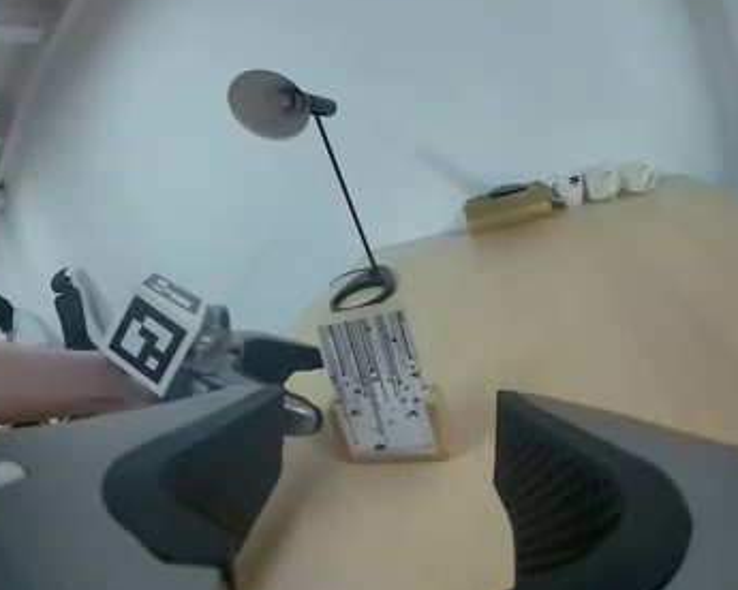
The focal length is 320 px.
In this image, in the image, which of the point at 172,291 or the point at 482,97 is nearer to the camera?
the point at 172,291

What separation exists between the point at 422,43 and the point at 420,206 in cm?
49.1

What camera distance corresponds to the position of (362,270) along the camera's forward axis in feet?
2.785

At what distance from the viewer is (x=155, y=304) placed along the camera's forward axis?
0.222m

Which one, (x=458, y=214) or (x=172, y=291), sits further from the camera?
(x=458, y=214)

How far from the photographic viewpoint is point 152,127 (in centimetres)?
122.5

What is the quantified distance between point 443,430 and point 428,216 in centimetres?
80.6

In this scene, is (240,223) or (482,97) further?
(240,223)

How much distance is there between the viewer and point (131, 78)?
1153 mm

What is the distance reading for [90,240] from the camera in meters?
1.878

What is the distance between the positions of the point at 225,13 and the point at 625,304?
1.456 metres

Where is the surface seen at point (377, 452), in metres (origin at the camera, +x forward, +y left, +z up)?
(0.294, -0.007, -0.146)

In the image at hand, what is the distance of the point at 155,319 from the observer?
222mm

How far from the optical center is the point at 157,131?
1.226 m

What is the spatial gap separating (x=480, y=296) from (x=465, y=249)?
10.67 inches

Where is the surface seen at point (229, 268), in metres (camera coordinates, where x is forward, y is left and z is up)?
(1.399, 0.626, 0.107)

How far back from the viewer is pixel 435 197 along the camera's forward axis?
0.943 m

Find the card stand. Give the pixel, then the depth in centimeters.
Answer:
(398, 456), 28.6 centimeters
